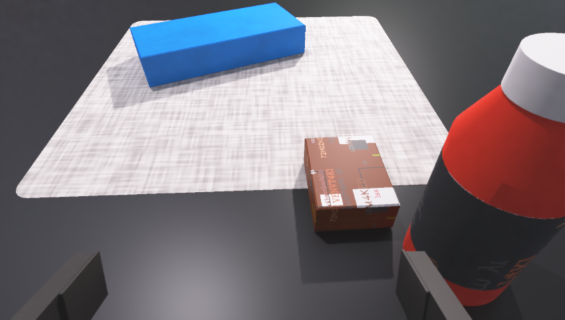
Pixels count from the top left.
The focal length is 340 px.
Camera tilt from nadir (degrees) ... 47
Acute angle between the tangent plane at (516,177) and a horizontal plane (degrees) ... 63
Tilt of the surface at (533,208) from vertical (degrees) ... 0
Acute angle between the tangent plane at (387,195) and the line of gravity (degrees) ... 90
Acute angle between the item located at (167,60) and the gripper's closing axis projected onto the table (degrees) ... 25
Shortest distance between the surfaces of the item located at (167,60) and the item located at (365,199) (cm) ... 13.4
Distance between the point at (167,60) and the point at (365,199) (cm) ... 19.9
